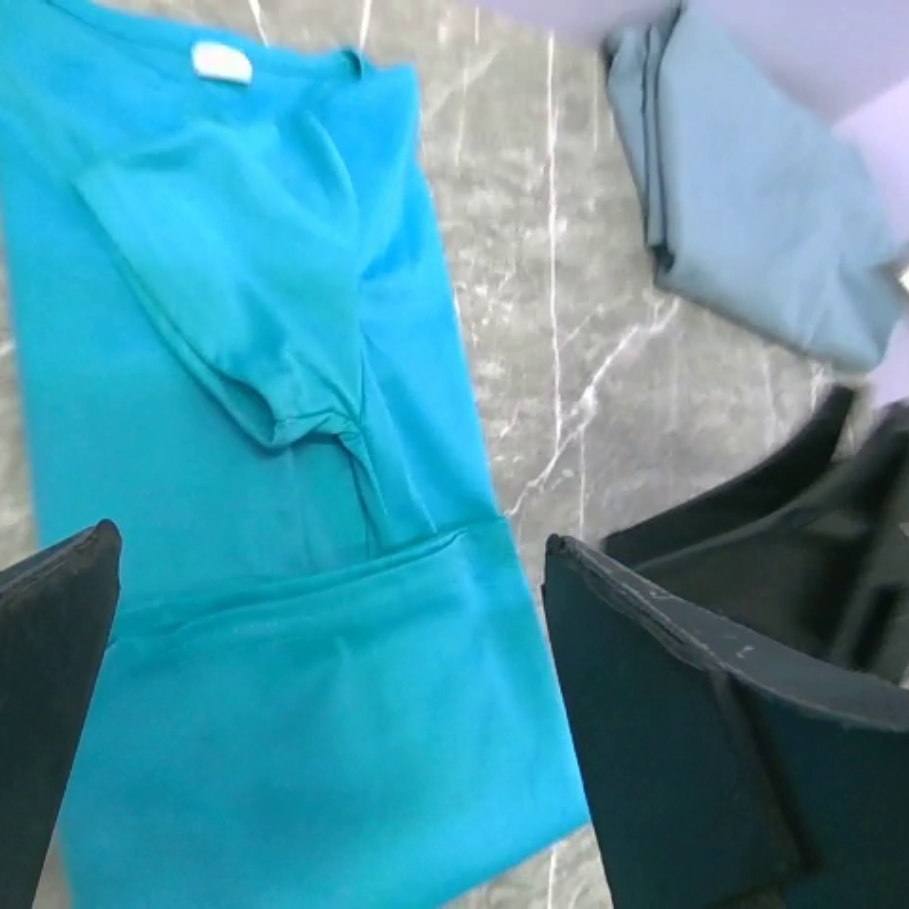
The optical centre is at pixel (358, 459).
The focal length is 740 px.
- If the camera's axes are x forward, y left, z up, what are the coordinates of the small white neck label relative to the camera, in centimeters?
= (36.4, 7.0, 19.7)
